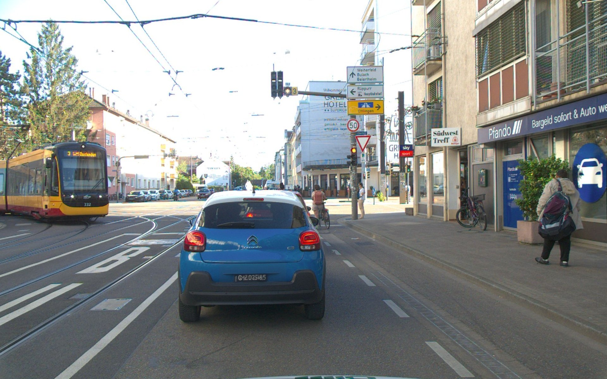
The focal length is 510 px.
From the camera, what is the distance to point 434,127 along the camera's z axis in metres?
19.2

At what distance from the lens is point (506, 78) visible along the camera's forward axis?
13099 millimetres

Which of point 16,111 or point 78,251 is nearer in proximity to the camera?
point 78,251

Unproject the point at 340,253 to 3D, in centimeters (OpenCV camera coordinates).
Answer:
(76, 154, 1228)

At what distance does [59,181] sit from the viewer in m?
23.5

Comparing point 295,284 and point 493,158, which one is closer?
point 295,284

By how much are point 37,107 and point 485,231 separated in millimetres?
59595

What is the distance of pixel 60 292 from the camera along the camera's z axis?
24.6ft

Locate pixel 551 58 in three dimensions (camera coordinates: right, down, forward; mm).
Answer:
(5286, -2653, 11098)

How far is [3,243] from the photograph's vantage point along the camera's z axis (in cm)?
1501

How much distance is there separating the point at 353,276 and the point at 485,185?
8.45m

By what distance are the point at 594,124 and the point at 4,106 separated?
2537 inches

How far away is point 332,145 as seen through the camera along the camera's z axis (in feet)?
244

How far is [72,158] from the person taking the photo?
2227 centimetres

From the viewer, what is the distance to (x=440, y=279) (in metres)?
8.55

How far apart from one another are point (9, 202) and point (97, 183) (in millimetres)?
11553

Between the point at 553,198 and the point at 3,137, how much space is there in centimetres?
6072

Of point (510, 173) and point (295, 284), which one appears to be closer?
point (295, 284)

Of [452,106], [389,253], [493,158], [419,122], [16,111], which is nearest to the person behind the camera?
[389,253]

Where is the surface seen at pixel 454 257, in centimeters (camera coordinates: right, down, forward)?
(290, 135, 1011)

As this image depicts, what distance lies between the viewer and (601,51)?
9423 millimetres

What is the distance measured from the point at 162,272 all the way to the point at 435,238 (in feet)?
24.3

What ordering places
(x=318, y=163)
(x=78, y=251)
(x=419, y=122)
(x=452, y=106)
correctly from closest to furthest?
(x=78, y=251) → (x=452, y=106) → (x=419, y=122) → (x=318, y=163)
